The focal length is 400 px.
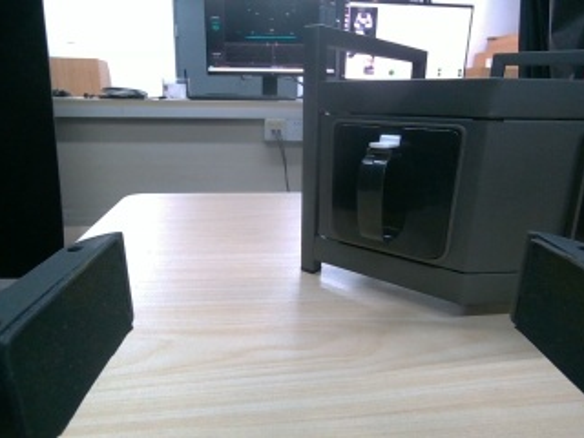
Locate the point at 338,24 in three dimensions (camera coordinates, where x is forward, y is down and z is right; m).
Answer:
(1.821, -0.895, 0.213)

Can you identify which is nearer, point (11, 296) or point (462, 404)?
point (11, 296)

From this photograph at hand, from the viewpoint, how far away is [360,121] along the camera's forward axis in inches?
8.74

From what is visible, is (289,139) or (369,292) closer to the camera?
(369,292)

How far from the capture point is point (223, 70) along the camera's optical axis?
1.814 meters

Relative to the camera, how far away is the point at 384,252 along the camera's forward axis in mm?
236

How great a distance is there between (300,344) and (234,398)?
0.048 metres

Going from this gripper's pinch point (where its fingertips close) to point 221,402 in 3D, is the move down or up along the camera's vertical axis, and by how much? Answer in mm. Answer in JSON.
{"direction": "down", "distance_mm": 64}

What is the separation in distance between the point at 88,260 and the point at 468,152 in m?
0.176

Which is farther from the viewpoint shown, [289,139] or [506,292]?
[289,139]

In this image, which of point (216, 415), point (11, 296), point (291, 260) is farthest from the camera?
point (291, 260)

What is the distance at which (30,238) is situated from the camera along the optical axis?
1129 millimetres

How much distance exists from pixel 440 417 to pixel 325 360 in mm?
52

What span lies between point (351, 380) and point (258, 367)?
0.040 m

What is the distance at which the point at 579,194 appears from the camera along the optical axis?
0.206 m

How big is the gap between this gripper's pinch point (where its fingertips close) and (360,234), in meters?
0.107

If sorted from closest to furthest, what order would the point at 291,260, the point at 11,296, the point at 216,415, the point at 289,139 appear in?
the point at 11,296, the point at 216,415, the point at 291,260, the point at 289,139

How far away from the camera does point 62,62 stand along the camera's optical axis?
3.375m

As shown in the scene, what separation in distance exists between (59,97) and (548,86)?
5.437ft

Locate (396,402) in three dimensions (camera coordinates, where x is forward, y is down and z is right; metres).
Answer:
(0.155, 0.071, 0.041)

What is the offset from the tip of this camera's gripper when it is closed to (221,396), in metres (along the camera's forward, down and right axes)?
(0.041, 0.063, -0.035)

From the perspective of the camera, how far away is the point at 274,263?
288 mm

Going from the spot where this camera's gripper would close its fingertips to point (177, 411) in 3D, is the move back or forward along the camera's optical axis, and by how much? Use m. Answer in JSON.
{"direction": "forward", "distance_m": 0.033}

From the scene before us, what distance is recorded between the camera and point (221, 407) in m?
0.148

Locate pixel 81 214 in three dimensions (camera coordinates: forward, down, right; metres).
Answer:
(1.575, -0.019, -0.858)

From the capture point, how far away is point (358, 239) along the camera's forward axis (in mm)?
240

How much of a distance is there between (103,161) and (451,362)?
1597 millimetres
